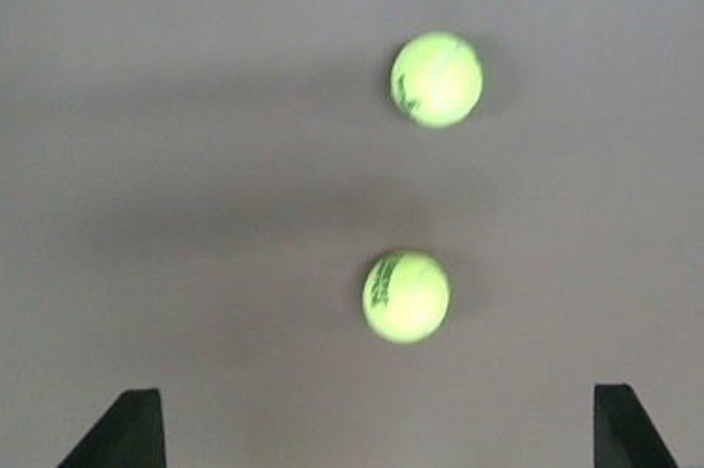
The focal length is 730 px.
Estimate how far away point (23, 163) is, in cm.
58.4
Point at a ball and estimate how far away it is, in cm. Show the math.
Position in the image: (436, 68)
Endpoints: (436, 33), (436, 125)
Span in pixels = 125 − 33 = 92 px
Actual span ≈ 6.7 cm
Distance from the camera = focal length × actual span / span in pixels = 730 × 6.7 / 92 = 53.2 cm
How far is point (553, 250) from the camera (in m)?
0.61
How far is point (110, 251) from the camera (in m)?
0.60
